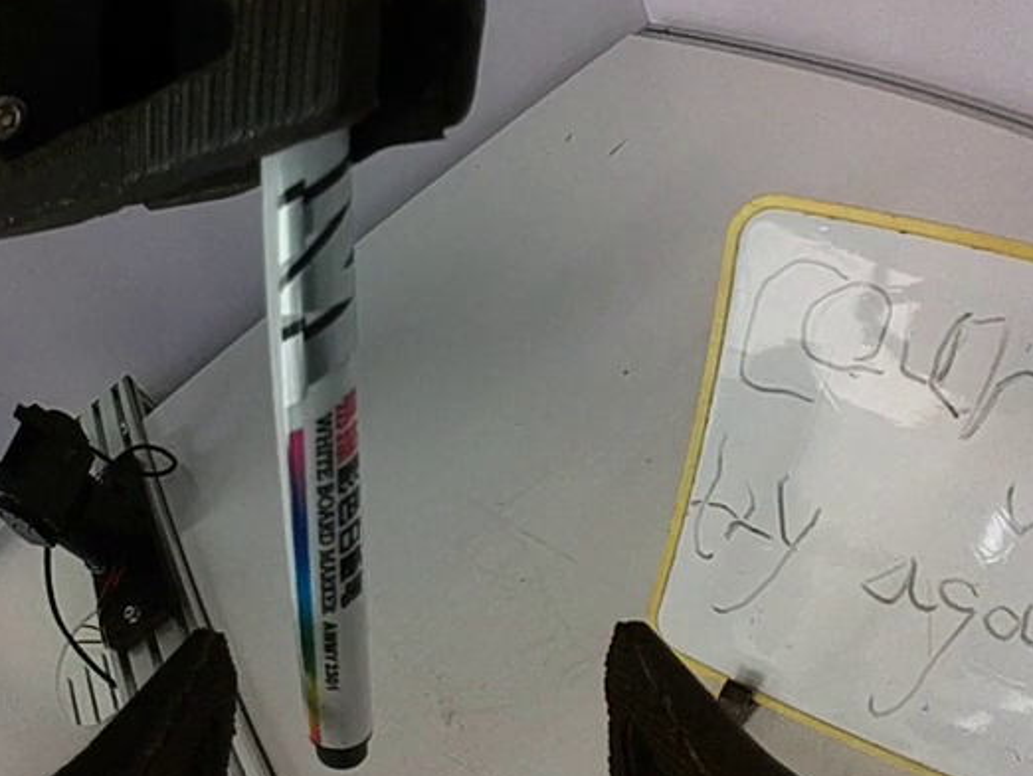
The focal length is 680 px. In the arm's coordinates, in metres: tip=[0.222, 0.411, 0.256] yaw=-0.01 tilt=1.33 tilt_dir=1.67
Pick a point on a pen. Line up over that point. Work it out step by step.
Pen: pixel (313, 493)
Going straight down, the gripper lands at: (434, 654)
Offset right in the image ≈ 0.000 m
Offset up in the image ≈ 0.008 m
Image right, in the arm's axes = (cos(yaw), sin(yaw)) = (cos(-0.01), sin(-0.01)) = (1.000, -0.010)
Image up, in the arm's axes = (-sin(yaw), cos(yaw)) = (0.010, 1.000)
Move = offset right * image right + offset up * image up = 0.000 * (1.000, -0.010) + 0.008 * (0.010, 1.000) = (0.000, 0.008) m
Target = tip + move = (0.222, 0.411) + (0.000, 0.008) = (0.222, 0.419) m
Length of the move = sqrt(0.000^2 + 0.008^2) = 0.008 m
Lined up before the move (within 0.02 m)? 0.008 < 0.02, so yes
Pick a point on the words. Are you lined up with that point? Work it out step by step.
Words: pixel (944, 361)
Going straight down, the gripper lands at: (434, 654)
Offset right in the image ≈ 0.144 m
Offset up in the image ≈ 0.089 m
Image right, in the arm's axes = (cos(yaw), sin(yaw)) = (cos(-0.01), sin(-0.01)) = (1.000, -0.010)
Image up, in the arm's axes = (-sin(yaw), cos(yaw)) = (0.010, 1.000)
Move = offset right * image right + offset up * image up = 0.144 * (1.000, -0.010) + 0.089 * (0.010, 1.000) = (0.145, 0.088) m
Target = tip + move = (0.222, 0.411) + (0.145, 0.088) = (0.367, 0.499) m
Length of the move = sqrt(0.145^2 + 0.088^2) = 0.170 m
Lined up (within 0.02 m)? 0.170 >= 0.02, so no
